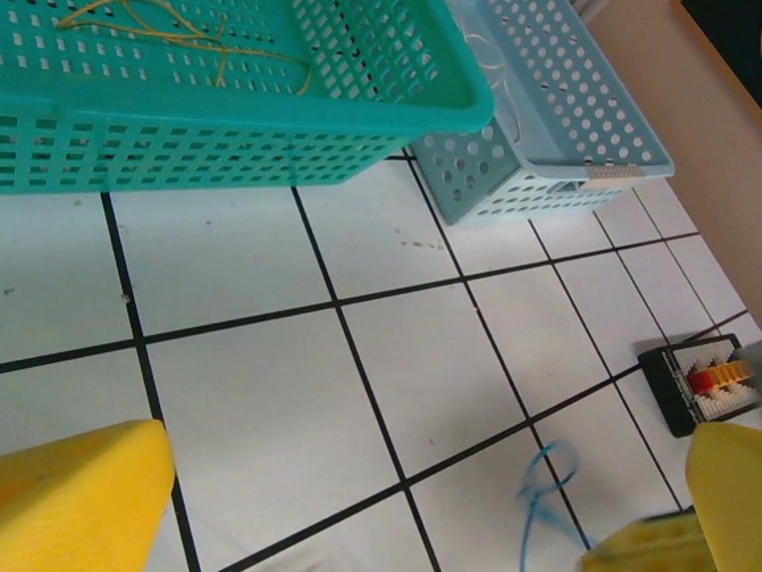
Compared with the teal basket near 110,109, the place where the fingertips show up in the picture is lower.
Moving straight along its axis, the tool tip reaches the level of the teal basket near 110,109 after 9 cm.
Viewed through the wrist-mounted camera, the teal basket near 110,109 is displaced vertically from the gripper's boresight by 4 cm up.
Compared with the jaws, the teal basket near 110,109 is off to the left.
